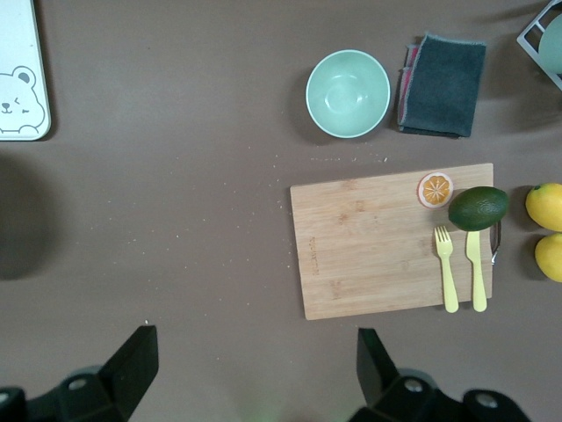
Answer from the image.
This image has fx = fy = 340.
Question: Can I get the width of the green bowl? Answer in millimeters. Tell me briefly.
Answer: It measures about 121 millimeters.

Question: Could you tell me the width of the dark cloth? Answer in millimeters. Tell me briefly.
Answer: I'd put it at 120 millimeters.

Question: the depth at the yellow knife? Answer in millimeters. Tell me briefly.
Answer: I'd say 571 millimeters.

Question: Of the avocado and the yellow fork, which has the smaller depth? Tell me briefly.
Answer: Pretty sure it's the avocado.

